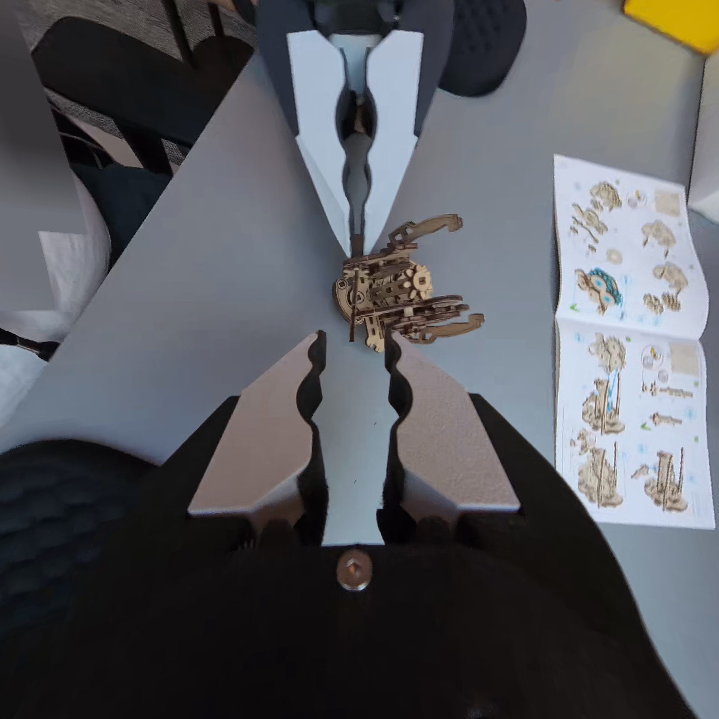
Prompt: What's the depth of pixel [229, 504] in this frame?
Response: The depth is 6.4cm.

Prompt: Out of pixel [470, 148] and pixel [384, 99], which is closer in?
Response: pixel [384, 99]

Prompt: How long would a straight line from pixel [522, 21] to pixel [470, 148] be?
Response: About 12.7cm.

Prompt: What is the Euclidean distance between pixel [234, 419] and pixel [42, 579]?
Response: I get 17.1cm.

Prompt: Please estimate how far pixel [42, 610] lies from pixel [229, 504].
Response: About 18.3cm apart.

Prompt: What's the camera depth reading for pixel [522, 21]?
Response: Maybe 26.6cm.

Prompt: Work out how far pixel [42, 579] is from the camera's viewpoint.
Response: About 15.3cm.

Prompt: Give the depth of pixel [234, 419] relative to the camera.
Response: The camera is 8.5cm from pixel [234, 419].

